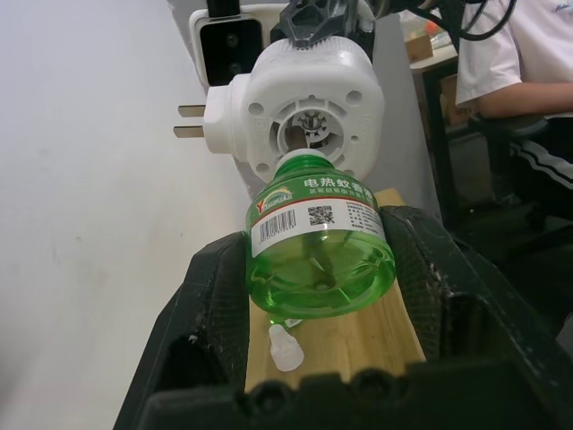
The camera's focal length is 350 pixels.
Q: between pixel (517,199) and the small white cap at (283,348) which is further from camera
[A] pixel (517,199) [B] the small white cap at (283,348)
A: A
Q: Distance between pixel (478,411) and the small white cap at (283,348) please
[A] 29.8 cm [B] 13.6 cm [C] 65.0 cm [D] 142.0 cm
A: A
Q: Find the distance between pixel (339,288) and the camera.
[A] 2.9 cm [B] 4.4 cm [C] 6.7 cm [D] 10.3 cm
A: D
